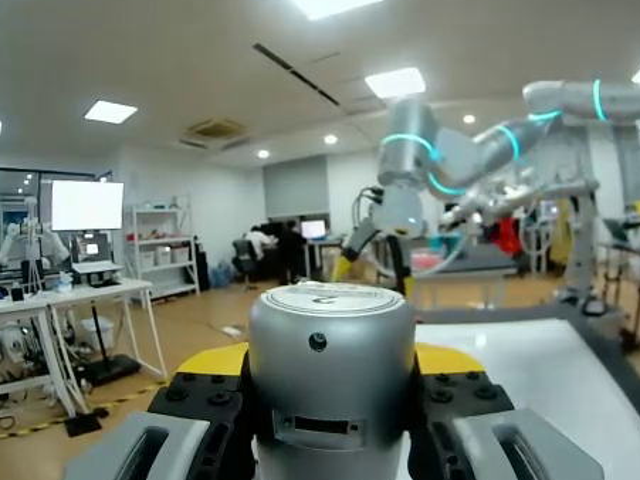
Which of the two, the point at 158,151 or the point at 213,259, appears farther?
the point at 213,259

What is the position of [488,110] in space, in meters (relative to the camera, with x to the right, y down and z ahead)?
(2.424, -1.839, 3.541)

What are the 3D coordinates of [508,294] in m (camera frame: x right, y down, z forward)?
(2.204, 0.690, 3.012)

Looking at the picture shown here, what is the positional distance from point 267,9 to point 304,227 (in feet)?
12.663

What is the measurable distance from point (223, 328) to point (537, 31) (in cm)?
432.2

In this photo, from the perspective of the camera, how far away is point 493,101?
127.66 inches

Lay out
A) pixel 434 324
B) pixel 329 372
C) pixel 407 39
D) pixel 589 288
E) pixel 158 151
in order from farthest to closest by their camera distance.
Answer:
pixel 158 151 > pixel 407 39 > pixel 589 288 > pixel 434 324 > pixel 329 372

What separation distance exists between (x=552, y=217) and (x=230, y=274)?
228.28 inches

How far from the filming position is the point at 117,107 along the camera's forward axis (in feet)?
8.899

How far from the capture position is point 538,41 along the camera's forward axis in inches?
71.48

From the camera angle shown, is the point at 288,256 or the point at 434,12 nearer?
the point at 434,12

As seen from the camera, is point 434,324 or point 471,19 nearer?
point 434,324

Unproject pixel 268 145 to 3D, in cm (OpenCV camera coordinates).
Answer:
(-87.6, -158.0, 486.1)

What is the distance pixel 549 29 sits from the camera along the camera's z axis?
1.574m

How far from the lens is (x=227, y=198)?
548.1 centimetres

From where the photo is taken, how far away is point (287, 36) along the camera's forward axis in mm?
2093

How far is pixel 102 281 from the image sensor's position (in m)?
1.726

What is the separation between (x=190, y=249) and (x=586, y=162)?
681.5cm

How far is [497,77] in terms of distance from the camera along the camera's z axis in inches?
105.92

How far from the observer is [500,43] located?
2010 millimetres

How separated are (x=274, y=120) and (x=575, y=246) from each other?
393.2 cm

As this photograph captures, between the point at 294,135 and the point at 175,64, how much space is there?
2573mm

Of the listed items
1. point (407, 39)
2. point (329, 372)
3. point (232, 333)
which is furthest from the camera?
point (232, 333)
